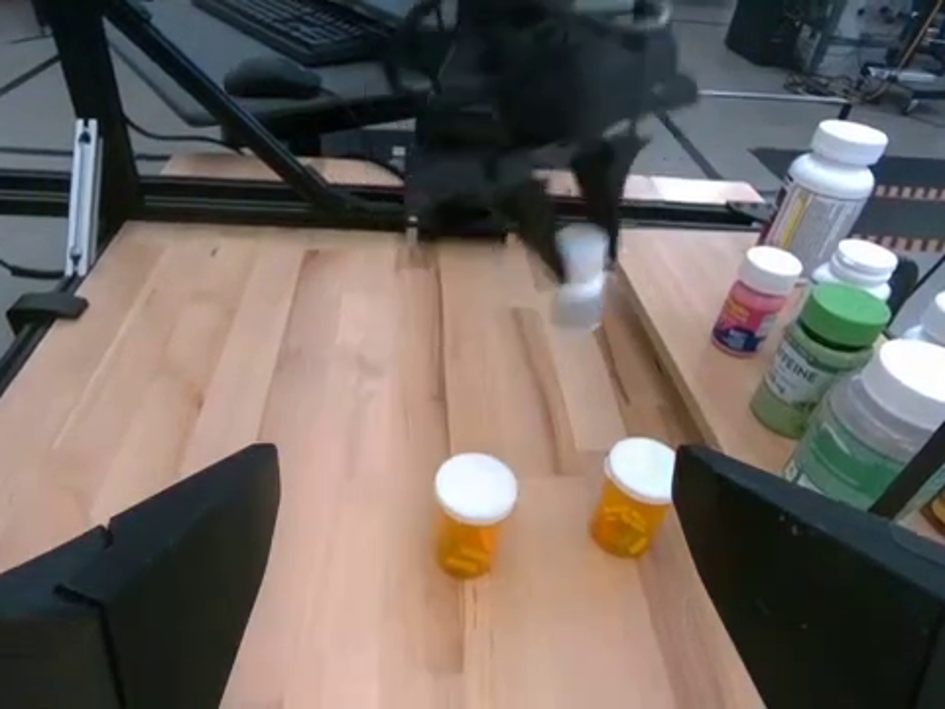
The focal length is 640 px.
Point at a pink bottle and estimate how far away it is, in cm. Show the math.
Location: (758, 294)
Opposite edges: (729, 353), (780, 249)
Span in pixels = √((780 - 729)² + (353 - 249)²) = 116 px
True span ≈ 8.5 cm
Depth = focal length · true span / span in pixels = 640 · 8.5 / 116 = 46.9 cm
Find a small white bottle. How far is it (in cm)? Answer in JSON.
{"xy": [859, 266], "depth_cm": 45.3}
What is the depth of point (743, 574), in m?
0.088
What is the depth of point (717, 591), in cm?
9.4
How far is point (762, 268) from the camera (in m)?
0.457
